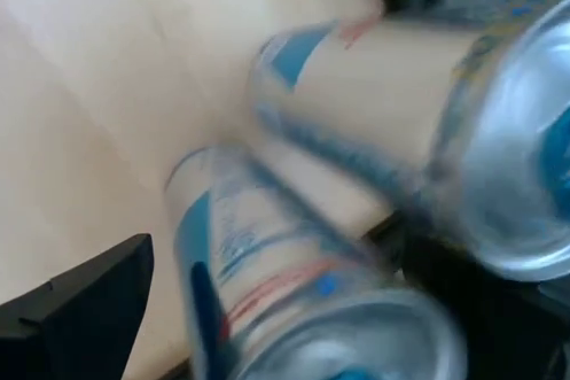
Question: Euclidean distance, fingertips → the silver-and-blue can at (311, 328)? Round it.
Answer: 0.05 m

